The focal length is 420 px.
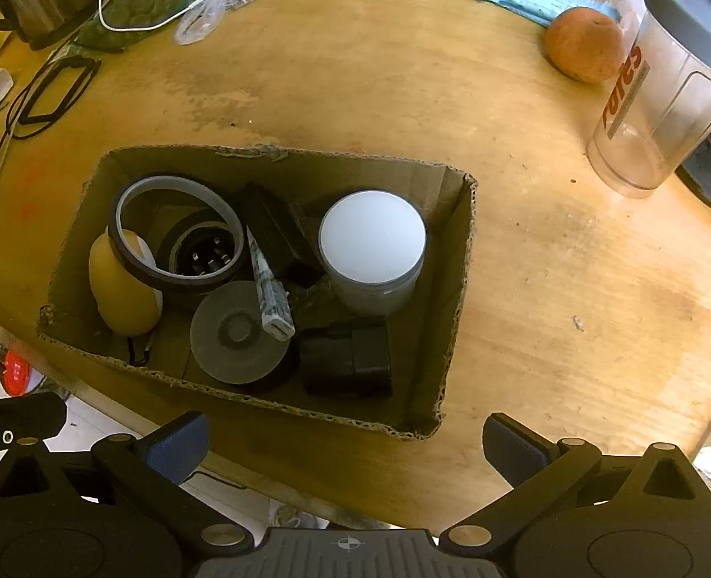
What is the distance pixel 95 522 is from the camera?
1.96 inches

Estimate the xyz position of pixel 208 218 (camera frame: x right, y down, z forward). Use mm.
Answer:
(-98, -48, 269)

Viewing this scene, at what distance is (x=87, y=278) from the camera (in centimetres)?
23.2

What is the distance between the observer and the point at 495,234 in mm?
278

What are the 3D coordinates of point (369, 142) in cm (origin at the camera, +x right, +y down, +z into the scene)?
(1.1, -11.3, 31.1)

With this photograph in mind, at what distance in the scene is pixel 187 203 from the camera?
0.29 metres

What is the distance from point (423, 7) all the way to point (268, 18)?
0.552ft

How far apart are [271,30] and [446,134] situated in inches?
9.03

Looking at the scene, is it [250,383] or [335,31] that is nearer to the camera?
[250,383]

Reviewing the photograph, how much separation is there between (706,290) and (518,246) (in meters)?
0.18

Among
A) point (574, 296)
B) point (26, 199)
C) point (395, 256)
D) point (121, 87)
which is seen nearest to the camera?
point (395, 256)

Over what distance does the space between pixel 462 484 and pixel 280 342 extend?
135mm

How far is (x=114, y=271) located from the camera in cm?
20.6

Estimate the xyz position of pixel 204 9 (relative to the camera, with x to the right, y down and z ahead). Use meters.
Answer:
(-0.172, -0.328, 0.387)

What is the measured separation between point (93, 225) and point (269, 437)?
177 millimetres

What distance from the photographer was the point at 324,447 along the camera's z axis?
236 millimetres

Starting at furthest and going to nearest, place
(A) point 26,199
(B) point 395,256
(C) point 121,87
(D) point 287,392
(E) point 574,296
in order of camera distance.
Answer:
(C) point 121,87 > (A) point 26,199 > (E) point 574,296 > (D) point 287,392 > (B) point 395,256

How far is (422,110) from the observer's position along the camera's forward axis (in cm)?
32.1

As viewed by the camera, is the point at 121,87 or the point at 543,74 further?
the point at 121,87

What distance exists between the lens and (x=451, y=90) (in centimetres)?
32.9

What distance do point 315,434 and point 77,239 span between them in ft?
0.63

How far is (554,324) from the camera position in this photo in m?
0.25
